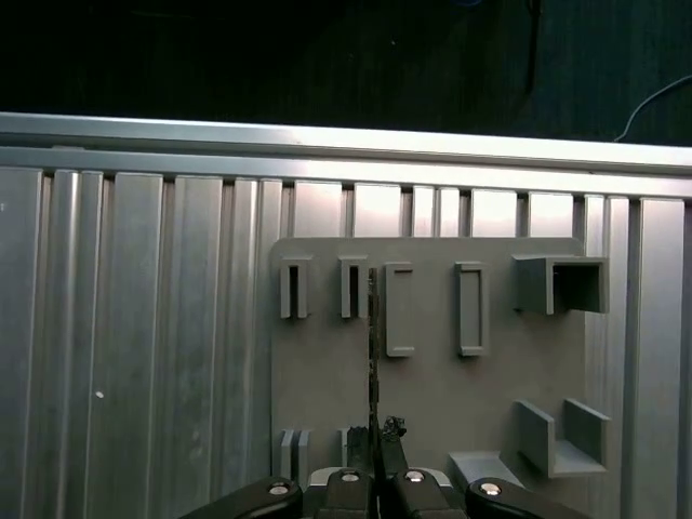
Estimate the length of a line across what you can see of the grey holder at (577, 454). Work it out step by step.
Physical size ≈ 4.9 cm
Opposite edges: (520, 439), (606, 437)
Size in the image = √((606 − 520)² + (439 − 437)²) = 86 px
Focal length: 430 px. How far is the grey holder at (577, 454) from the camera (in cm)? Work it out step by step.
Depth = focal length × physical size / size in the image = 430 × 4.9 / 86 = 24.5 cm
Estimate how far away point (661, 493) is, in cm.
29.0
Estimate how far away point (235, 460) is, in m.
0.280
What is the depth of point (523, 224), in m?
0.293
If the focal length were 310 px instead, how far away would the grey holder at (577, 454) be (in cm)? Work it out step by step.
Depth = focal length × physical size / size in the image = 310 × 4.9 / 86 = 17.7 cm
